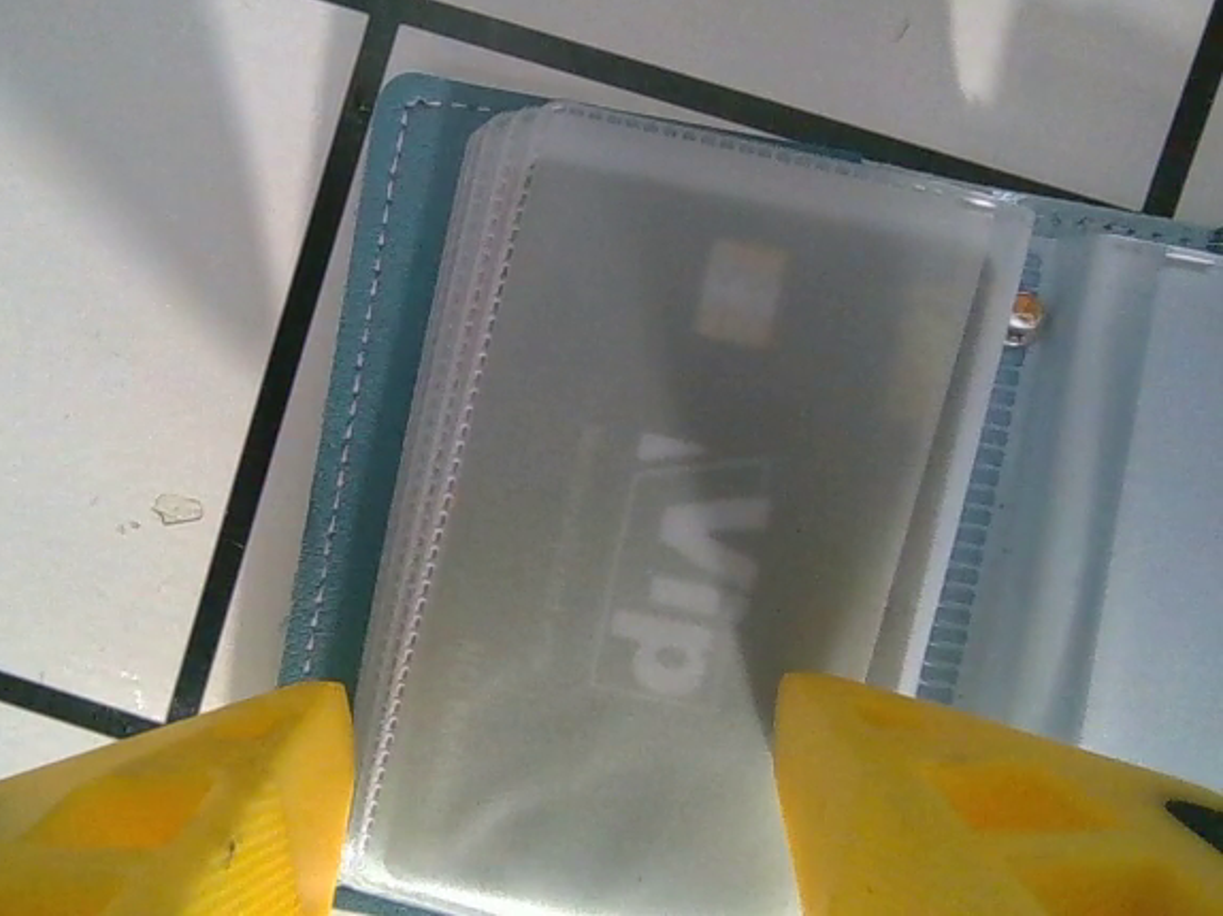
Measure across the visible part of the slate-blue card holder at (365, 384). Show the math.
Real size ≈ 7.6 cm
Edge pixels: (281, 660), (463, 83)
Apparent size = √((463 − 281)² + (660 − 83)²) = 605 px
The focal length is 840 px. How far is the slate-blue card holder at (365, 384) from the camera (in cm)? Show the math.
Depth = focal length × real size / apparent size = 840 × 7.6 / 605 = 10.6 cm
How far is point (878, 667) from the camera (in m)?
0.098
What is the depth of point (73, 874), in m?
0.058
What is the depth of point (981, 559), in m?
0.099
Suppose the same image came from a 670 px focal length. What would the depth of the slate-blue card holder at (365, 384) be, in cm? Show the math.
Depth = focal length × real size / apparent size = 670 × 7.6 / 605 = 8.4 cm
